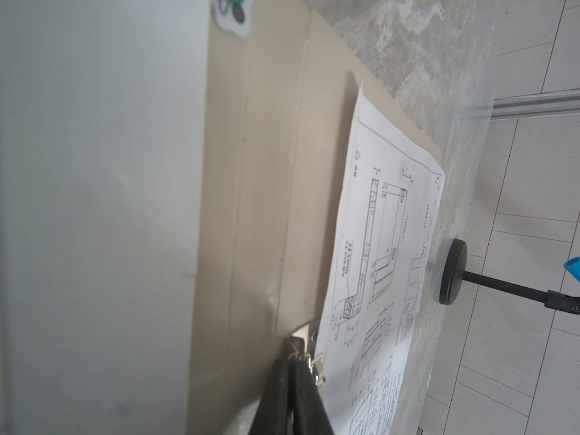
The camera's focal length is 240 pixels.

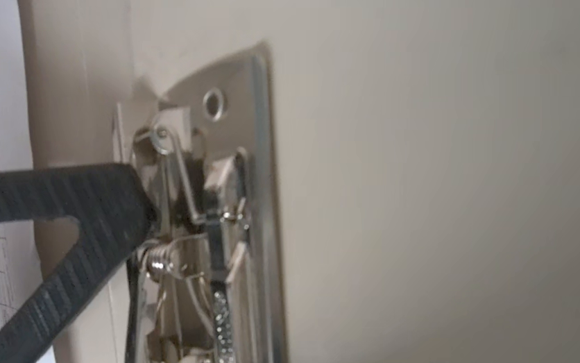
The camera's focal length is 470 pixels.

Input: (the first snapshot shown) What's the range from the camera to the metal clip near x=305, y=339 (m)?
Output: around 0.104 m
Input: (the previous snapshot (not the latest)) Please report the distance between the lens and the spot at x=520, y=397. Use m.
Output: around 0.474 m
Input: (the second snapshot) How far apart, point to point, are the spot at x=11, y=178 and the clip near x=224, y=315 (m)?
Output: around 0.054 m
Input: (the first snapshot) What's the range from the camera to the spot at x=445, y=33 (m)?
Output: around 0.197 m
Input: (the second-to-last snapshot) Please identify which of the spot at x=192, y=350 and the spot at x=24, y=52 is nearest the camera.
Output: the spot at x=24, y=52
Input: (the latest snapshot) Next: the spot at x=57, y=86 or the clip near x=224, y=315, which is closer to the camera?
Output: the clip near x=224, y=315
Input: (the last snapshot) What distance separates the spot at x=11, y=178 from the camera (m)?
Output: around 0.091 m
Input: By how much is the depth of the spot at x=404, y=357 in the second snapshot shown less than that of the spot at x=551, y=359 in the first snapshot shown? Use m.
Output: 0.383 m
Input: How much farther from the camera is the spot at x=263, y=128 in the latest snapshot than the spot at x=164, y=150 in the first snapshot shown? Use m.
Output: 0.032 m
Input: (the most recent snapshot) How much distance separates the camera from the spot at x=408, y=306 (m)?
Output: around 0.076 m
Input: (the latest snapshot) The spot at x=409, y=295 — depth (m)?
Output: around 0.075 m
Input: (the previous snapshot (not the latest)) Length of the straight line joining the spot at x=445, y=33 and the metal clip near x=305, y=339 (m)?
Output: around 0.236 m
